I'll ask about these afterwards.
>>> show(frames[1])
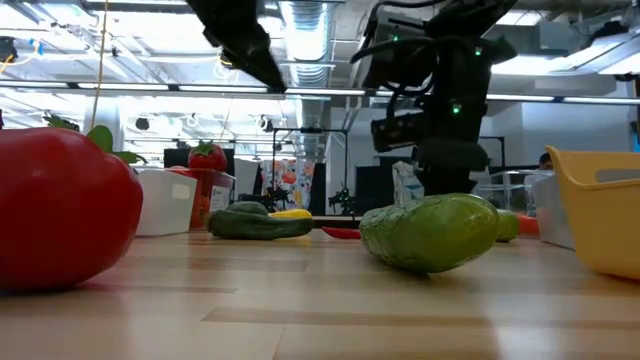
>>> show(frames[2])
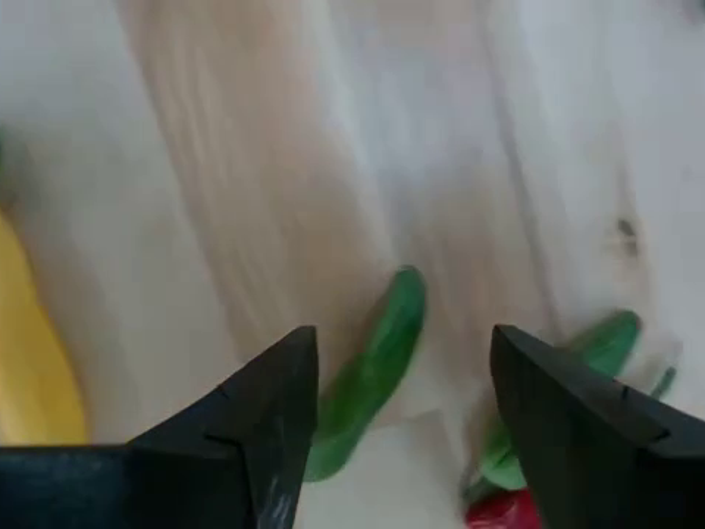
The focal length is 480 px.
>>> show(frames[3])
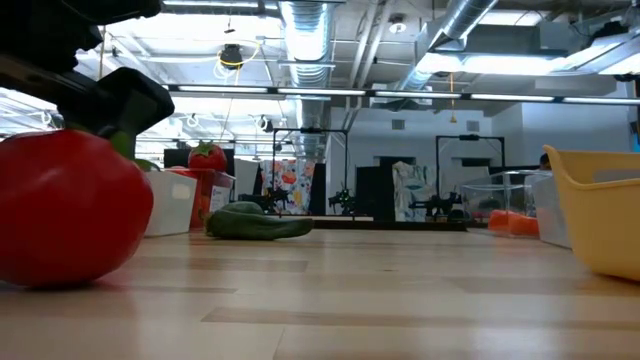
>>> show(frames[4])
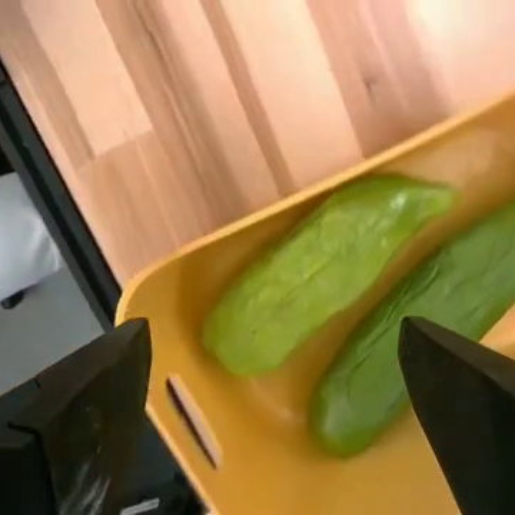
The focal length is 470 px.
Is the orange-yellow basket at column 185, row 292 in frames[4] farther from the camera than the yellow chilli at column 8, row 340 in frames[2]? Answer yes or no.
yes
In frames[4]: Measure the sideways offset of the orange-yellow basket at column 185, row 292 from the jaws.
left 3.4 cm
